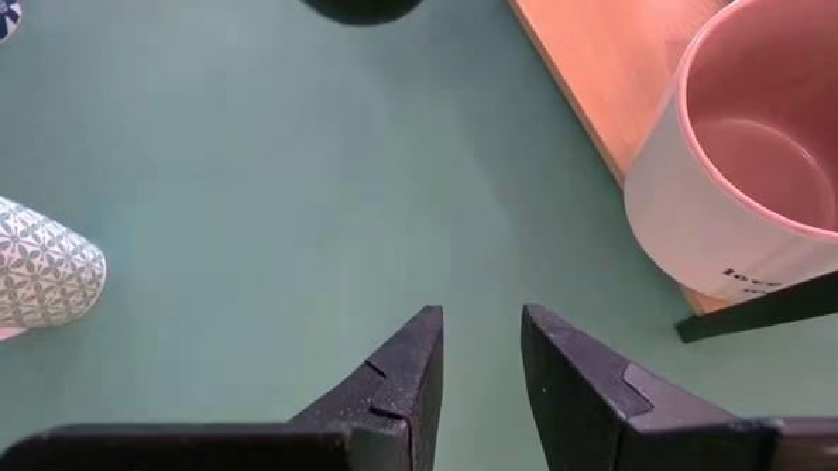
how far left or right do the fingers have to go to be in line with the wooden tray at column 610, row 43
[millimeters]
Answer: 85 right
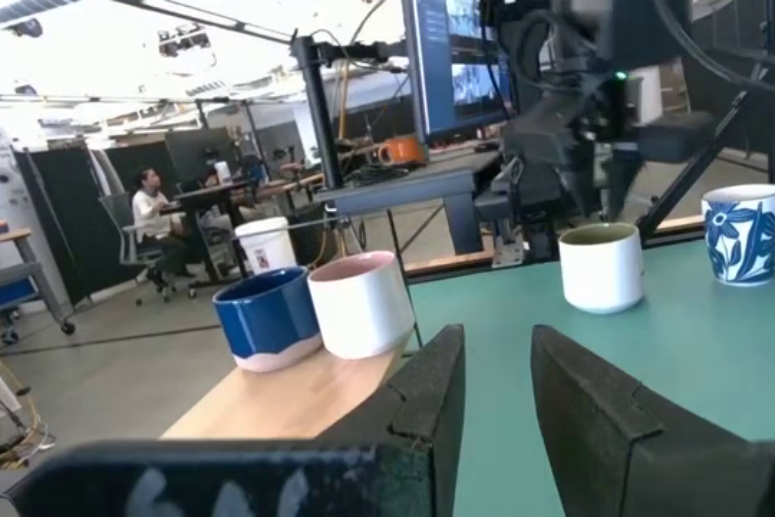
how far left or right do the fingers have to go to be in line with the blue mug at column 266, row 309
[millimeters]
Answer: 210 left
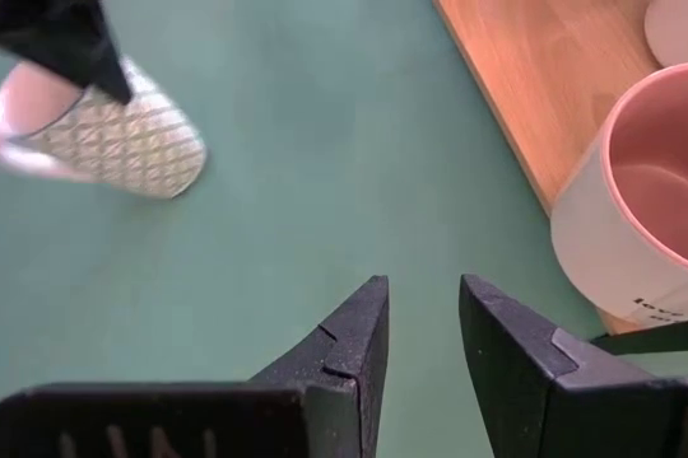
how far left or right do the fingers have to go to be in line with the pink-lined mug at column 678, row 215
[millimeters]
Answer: 145 right
